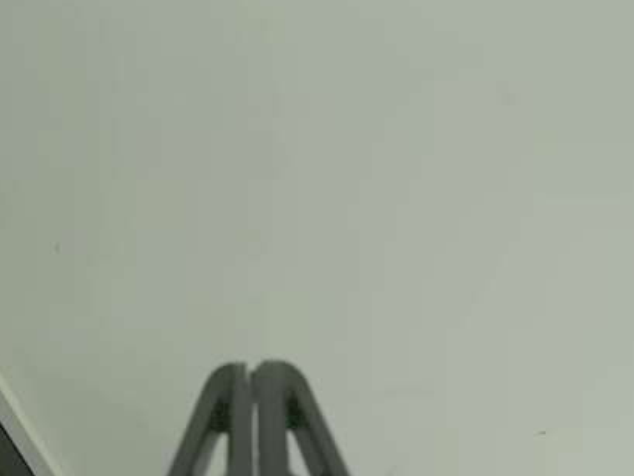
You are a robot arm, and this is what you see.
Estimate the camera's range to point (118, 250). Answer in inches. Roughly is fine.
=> 27 inches
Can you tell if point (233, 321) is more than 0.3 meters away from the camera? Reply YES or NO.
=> YES
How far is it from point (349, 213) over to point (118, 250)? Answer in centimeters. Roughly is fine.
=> 21 centimeters
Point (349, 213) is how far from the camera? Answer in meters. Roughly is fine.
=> 0.67 meters
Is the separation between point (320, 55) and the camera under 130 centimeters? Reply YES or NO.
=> YES
